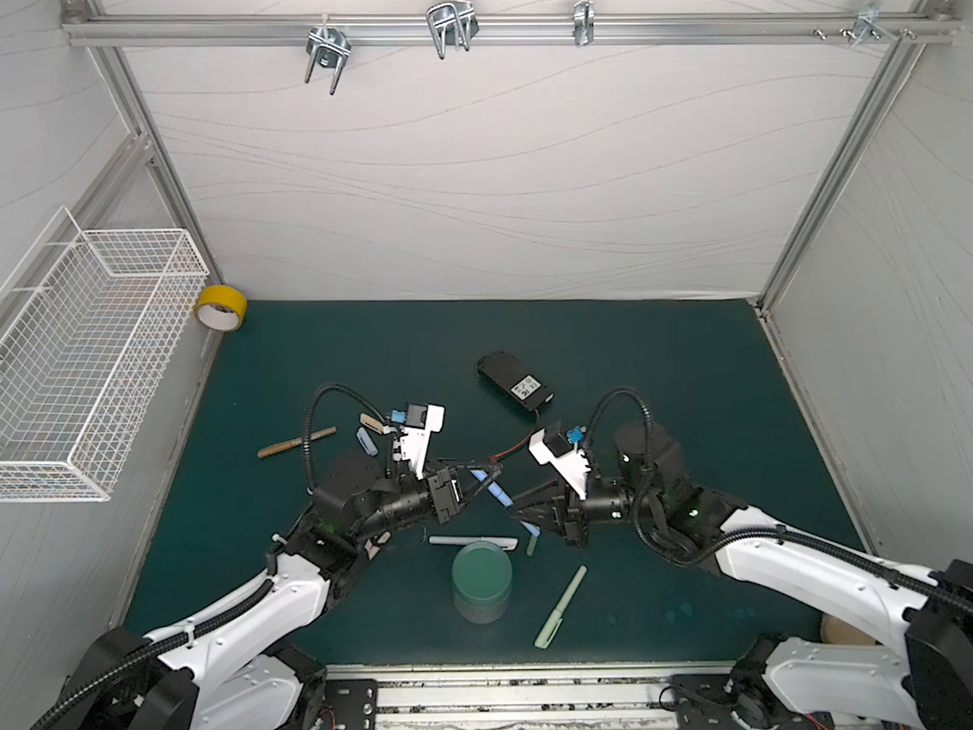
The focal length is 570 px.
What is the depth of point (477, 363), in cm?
112.3
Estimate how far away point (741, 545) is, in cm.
56.9
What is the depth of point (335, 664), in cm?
79.2
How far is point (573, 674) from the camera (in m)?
0.786
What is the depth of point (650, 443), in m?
0.639
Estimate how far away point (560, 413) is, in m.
1.070
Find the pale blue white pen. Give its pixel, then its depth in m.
(509, 543), 0.891 m
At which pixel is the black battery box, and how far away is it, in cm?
(501, 370), 110.4 cm
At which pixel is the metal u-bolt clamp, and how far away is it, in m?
(334, 48), 0.814 m
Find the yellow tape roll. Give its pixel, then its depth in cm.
(217, 310), 122.9 cm
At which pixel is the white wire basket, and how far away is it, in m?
(45, 390), 0.696 m
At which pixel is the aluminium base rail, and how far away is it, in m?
(616, 702), 0.771 m
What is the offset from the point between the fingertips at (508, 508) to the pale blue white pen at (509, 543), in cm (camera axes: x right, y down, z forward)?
0.9, 9.2, 14.0
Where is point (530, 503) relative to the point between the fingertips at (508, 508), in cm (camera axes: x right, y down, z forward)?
2.6, -1.4, -3.0
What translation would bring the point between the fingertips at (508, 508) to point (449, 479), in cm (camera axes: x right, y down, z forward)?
-7.5, -5.1, -5.8
